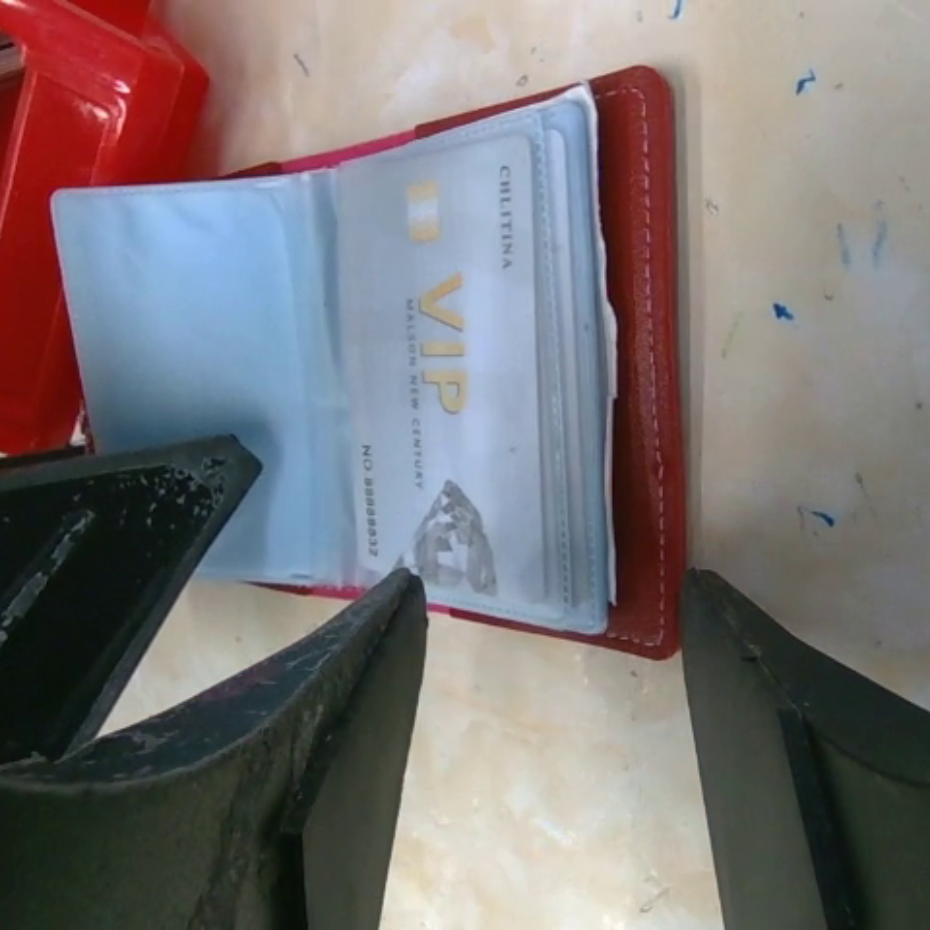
Input: Moving forward 0.09 meters along where it's aimed, does the hand stay short of the pale credit card? Return a boolean.
Output: false
Input: Sideways move to line up with the pale credit card, please. In metres, please. Use signs: + is left.
Output: +0.024
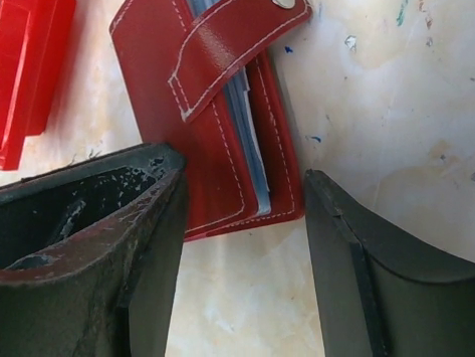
Input: Moving forward 0.07 meters along where it's aimed, does the hand stay short of the card holder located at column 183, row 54? Return a boolean.
Output: false
Input: Sideways move to line up with the card holder, please. In metres, please. Use signs: + is left.
Output: +0.024
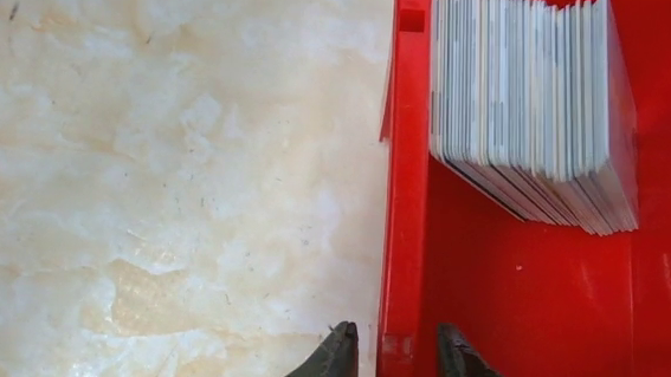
Input: Moving forward 0.04 meters along where it's aimed, does the hand stay short of the glossy bright red plastic bin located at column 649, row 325? Return a boolean.
Output: false
Input: Sideways move to line up with the glossy bright red plastic bin, please. In metres, please. Count left as positive.
Output: -0.100
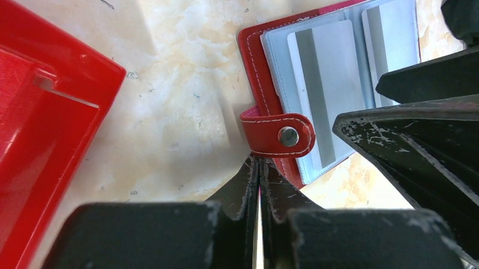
Input: Sideways move to line up with the bright red plastic bin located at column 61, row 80, please. In metres, please. Use signs: + is left.
Output: +0.053
